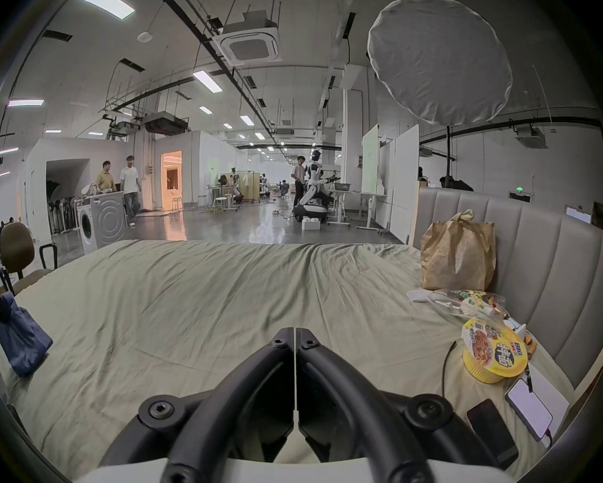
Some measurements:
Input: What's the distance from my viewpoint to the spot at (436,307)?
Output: 444 mm
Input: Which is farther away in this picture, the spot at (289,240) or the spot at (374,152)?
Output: the spot at (374,152)
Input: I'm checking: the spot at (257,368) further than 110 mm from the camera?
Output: no
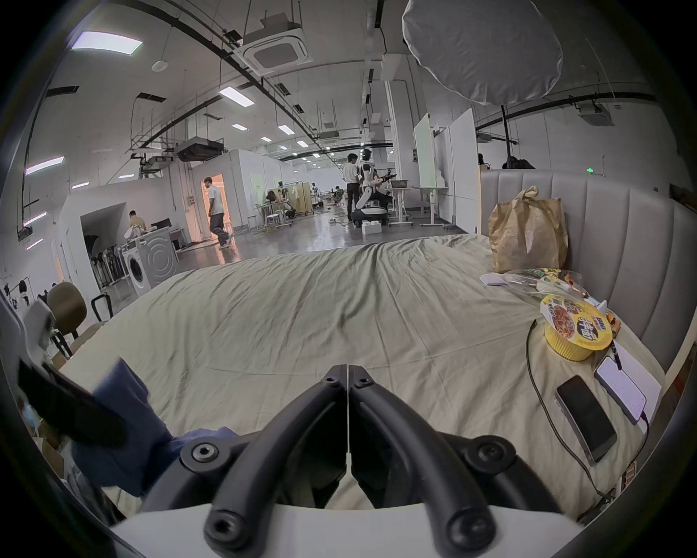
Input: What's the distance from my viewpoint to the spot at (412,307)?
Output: 467 mm
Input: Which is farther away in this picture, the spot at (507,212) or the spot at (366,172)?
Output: the spot at (366,172)
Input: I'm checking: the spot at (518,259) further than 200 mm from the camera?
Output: yes
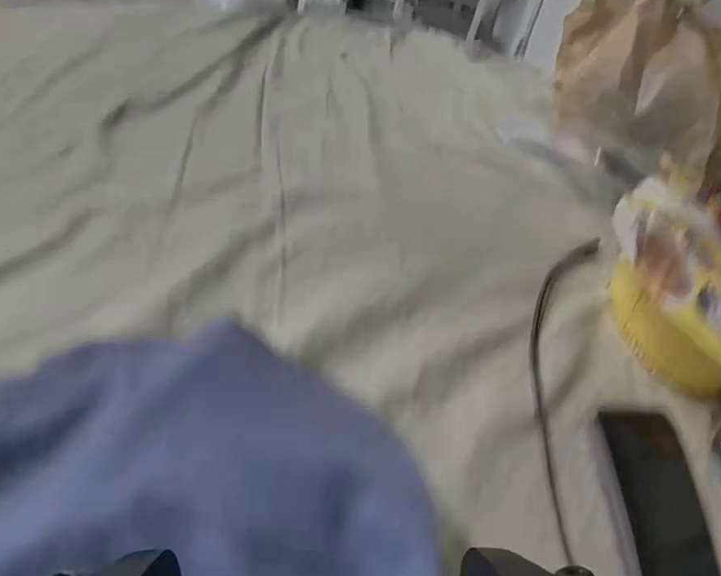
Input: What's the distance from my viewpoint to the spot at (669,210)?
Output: 367 mm
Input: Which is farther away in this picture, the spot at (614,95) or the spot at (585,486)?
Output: the spot at (614,95)
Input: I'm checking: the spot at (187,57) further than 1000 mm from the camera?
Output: no
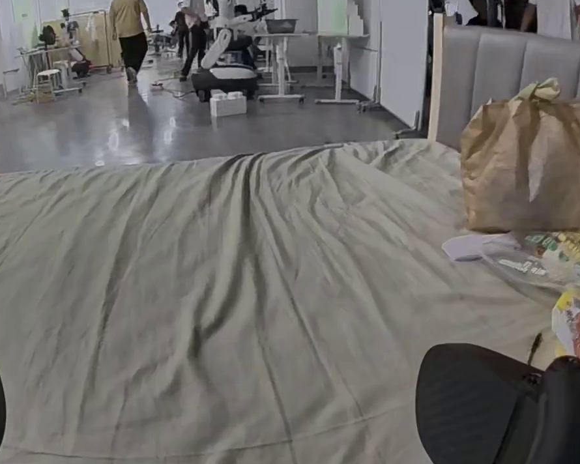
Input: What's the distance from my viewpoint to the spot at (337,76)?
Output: 3726 mm
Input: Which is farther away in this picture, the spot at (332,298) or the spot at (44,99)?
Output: the spot at (44,99)
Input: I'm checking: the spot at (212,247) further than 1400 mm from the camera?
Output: no
